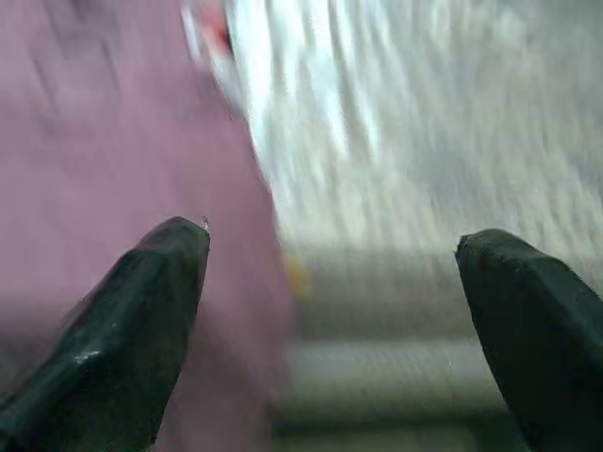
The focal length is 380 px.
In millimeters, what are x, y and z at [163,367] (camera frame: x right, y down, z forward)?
(-26, 28, 73)

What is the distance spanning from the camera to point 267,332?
0.22 metres

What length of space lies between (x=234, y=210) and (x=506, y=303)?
6.65 inches

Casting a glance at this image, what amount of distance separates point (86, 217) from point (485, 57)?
1.476 ft

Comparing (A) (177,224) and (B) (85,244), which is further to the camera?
(B) (85,244)

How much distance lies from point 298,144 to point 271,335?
135 mm

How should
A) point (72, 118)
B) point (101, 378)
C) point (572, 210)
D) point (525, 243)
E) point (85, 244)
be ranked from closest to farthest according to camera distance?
point (101, 378) < point (525, 243) < point (85, 244) < point (72, 118) < point (572, 210)

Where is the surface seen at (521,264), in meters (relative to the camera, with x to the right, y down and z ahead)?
(0.043, 0.008, 0.074)

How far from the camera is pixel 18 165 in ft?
0.68

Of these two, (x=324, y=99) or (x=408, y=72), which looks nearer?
(x=324, y=99)

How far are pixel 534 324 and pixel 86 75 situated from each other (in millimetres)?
255

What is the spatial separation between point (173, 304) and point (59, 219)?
0.15 m

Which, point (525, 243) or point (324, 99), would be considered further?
point (324, 99)

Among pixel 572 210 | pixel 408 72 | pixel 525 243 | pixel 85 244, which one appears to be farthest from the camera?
pixel 408 72

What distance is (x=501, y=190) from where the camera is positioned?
30.1 centimetres

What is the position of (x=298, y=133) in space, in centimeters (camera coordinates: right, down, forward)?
(-0.2, -6.6, 28.7)

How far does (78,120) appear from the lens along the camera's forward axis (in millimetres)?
229

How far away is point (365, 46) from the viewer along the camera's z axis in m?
0.40

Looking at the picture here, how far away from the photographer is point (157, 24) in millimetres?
266

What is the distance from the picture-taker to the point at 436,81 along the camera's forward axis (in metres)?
0.38

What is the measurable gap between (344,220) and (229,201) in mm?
72

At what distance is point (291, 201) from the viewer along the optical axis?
24.2cm

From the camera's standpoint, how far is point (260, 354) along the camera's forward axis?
0.23 m
